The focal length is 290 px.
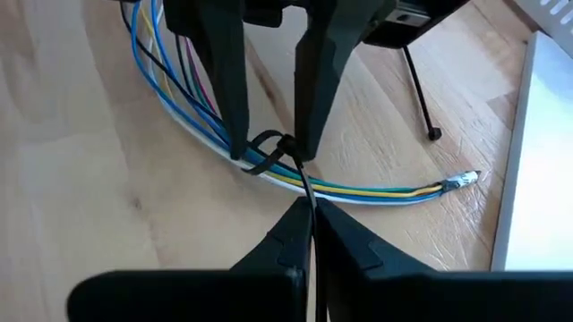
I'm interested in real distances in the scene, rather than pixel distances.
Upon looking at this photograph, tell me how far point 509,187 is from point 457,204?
0.044 m

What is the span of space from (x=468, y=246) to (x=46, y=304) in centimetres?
21.9

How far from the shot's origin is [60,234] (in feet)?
0.431

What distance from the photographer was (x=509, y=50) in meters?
0.281

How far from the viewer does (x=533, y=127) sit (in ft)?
0.737

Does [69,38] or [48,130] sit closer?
[48,130]

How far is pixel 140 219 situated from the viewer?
0.142 m

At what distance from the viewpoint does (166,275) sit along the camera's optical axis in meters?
0.035

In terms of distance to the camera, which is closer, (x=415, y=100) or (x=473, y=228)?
(x=473, y=228)

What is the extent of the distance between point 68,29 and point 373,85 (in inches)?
8.15

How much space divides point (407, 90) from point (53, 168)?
9.15 inches

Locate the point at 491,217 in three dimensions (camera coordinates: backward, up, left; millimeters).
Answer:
(-189, -37, -134)

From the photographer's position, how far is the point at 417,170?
193 mm

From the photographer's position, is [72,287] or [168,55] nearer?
[72,287]

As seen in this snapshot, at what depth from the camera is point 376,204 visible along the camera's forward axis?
0.172 metres

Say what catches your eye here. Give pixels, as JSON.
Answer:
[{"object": "black zip tie", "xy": [269, 151]}, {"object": "cables", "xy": [180, 99]}]

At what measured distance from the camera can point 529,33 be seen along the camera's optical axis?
30.3cm

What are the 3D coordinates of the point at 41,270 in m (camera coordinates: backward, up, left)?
(-0.124, -0.047, 0.106)
